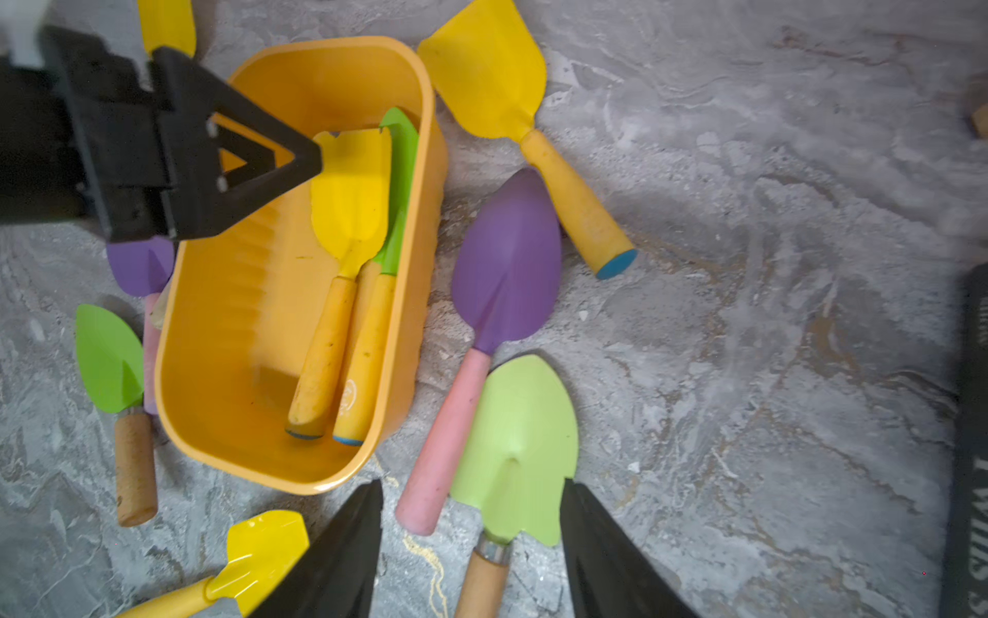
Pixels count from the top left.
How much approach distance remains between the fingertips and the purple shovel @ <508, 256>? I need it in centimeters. The purple shovel @ <508, 256> is 15.2 centimeters ahead.
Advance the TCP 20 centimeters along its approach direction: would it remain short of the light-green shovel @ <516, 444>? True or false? false
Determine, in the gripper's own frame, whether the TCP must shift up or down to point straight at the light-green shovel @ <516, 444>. It's down.
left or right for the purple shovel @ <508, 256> Right, I think.
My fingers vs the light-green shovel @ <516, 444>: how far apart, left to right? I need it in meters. 0.025 meters right or so.
